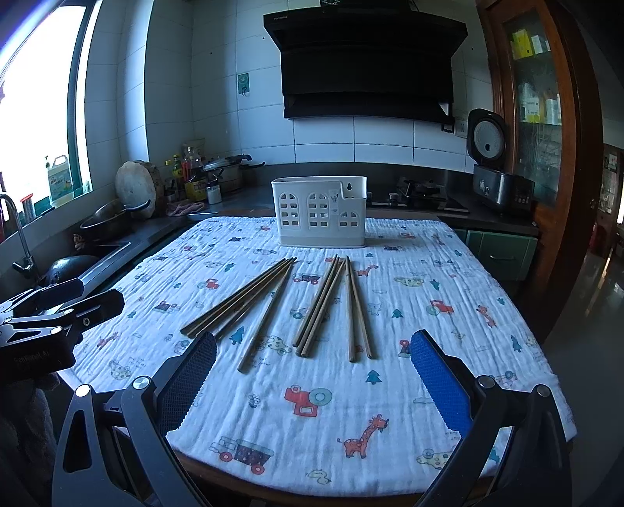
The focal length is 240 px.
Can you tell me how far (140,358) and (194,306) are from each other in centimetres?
12.9

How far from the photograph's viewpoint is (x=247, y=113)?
3.815ft

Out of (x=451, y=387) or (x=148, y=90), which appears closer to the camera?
(x=451, y=387)

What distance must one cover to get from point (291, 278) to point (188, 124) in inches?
54.56

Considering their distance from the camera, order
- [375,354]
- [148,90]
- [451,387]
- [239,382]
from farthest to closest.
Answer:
[148,90] → [375,354] → [239,382] → [451,387]

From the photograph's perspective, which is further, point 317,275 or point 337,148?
point 337,148

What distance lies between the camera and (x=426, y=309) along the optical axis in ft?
1.035

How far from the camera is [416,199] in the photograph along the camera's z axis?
0.952 metres

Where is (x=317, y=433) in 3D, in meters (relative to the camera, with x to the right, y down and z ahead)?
(0.006, 0.150, 0.177)

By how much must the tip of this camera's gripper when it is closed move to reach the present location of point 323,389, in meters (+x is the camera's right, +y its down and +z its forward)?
(0.011, 0.089, 0.090)

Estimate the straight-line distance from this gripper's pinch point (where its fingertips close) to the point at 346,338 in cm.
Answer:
16.7

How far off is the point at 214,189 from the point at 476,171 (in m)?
1.256

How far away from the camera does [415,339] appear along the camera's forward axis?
0.105 metres

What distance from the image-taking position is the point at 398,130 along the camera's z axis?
1.088m

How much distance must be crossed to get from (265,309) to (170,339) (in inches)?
5.83

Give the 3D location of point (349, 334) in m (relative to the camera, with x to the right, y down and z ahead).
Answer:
(0.047, 0.083, 0.283)

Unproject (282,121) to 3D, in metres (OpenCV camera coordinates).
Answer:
(-0.162, -0.808, 1.169)

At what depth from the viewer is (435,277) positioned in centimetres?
38.6

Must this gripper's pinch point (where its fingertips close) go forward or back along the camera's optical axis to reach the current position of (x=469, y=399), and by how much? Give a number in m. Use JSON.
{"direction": "back", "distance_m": 0.072}

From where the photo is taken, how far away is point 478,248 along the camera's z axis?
762 millimetres

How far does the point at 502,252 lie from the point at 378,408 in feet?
3.004

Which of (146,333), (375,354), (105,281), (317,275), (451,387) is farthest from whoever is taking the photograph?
(105,281)

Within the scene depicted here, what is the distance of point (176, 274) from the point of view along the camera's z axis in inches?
17.31

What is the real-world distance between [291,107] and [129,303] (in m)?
1.182

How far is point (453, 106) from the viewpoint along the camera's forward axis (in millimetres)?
939

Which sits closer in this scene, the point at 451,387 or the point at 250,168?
the point at 451,387

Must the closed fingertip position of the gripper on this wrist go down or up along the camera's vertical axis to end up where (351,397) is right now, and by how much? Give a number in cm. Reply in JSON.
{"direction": "down", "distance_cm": 9.3}
